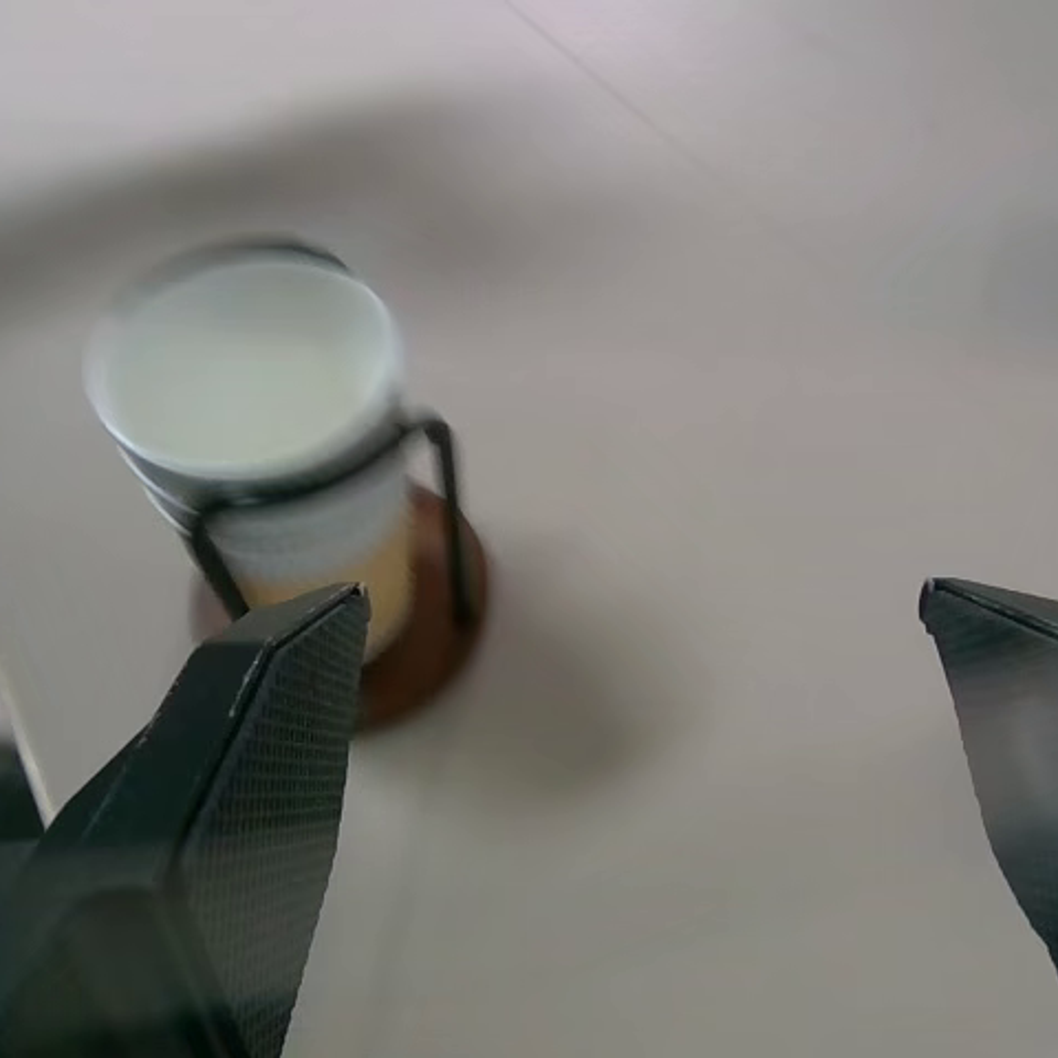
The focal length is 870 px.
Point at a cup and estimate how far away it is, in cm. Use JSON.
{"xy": [245, 375], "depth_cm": 19.0}
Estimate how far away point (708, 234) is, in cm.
42.8
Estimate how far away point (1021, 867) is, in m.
0.082
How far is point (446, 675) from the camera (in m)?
0.288
